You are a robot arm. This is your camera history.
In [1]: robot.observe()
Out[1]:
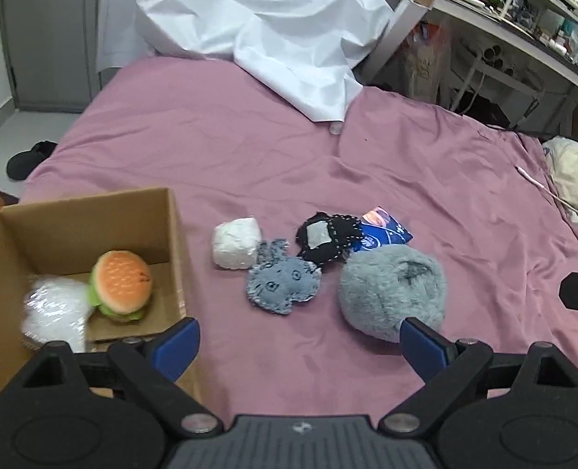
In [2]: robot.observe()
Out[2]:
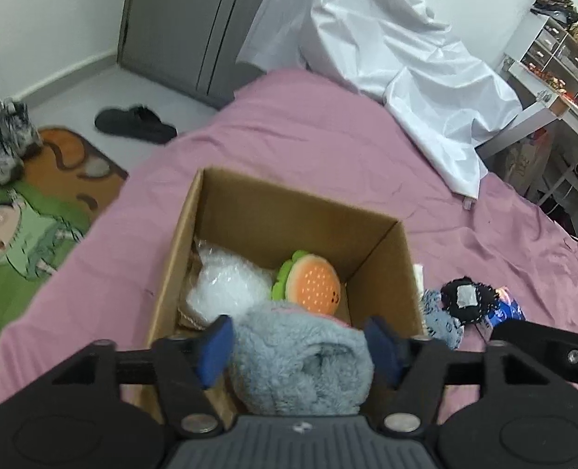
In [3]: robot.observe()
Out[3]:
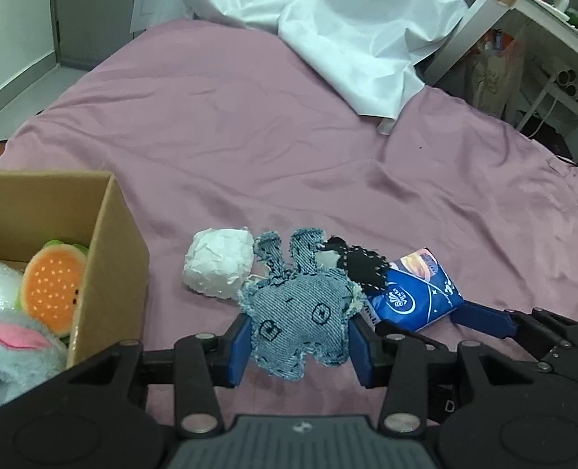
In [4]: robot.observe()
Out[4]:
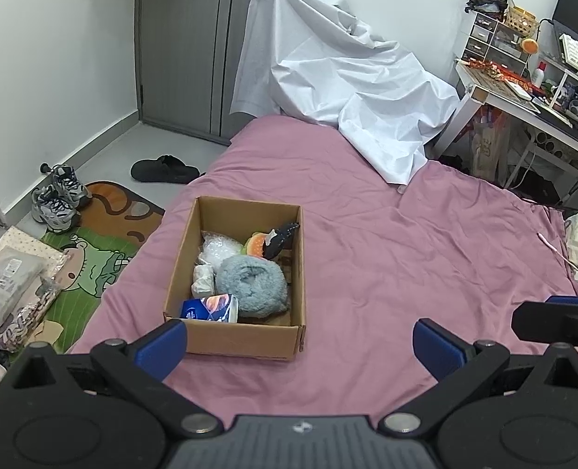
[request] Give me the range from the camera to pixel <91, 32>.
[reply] ~1104 millimetres
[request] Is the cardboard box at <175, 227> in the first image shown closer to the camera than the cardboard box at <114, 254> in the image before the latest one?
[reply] no
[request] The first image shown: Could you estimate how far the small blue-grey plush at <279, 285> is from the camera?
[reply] ~295 millimetres
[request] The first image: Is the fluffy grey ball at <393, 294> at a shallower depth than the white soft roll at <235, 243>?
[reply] yes
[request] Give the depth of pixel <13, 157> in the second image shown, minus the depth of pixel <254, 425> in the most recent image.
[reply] 667 millimetres
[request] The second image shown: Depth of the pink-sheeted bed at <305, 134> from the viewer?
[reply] ~463 millimetres
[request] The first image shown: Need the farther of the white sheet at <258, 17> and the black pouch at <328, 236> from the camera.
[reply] the white sheet
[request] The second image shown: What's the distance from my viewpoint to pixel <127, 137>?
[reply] ~1021 millimetres
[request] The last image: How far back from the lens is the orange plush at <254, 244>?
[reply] ~506 millimetres
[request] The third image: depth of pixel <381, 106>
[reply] ~379 millimetres
